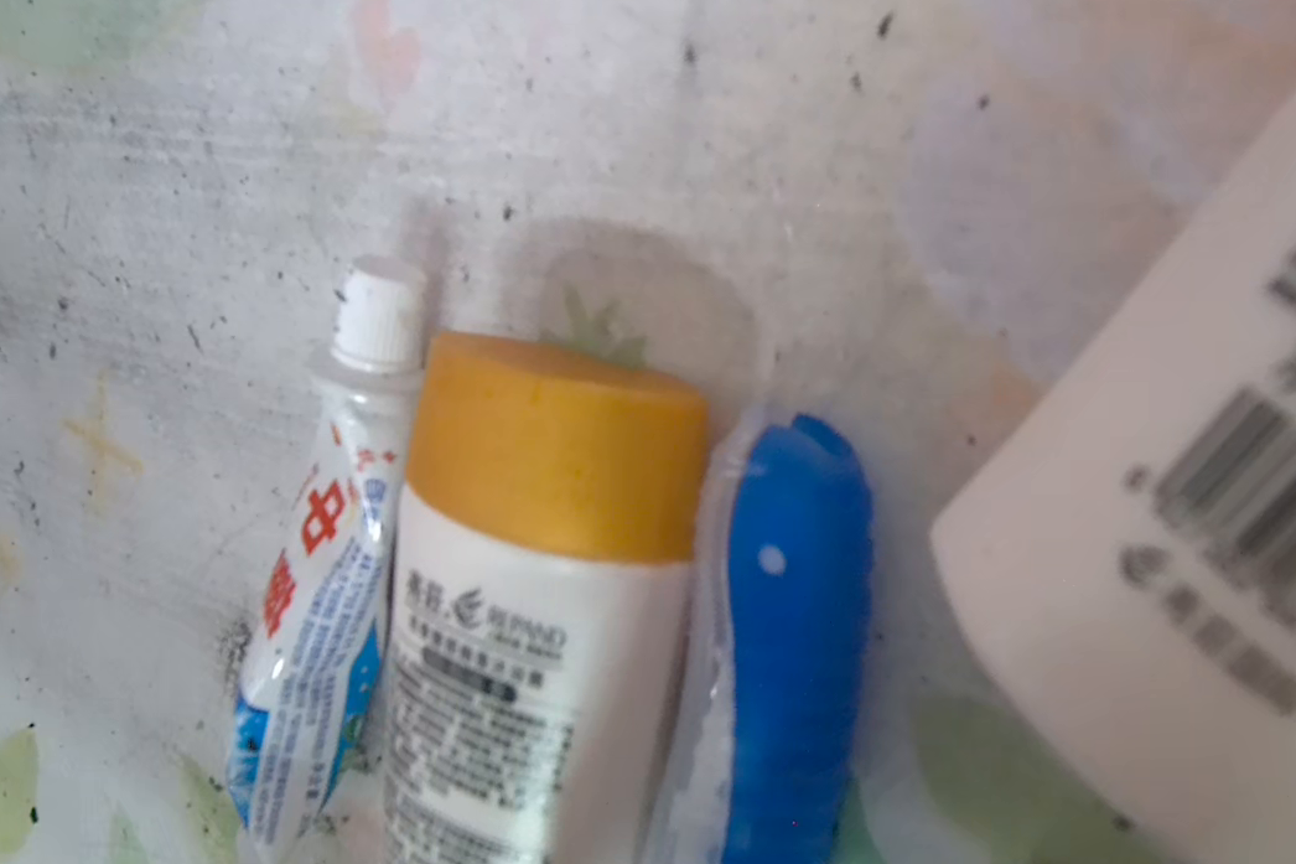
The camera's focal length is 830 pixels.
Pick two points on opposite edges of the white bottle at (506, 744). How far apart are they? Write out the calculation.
True span ≈ 3.6 cm
Endpoints: (392, 730), (656, 764)
Span in the image = √((656 − 392)² + (764 − 730)²) = 266 px
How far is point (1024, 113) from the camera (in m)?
0.09
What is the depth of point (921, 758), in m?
0.10
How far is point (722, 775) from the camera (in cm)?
9.8
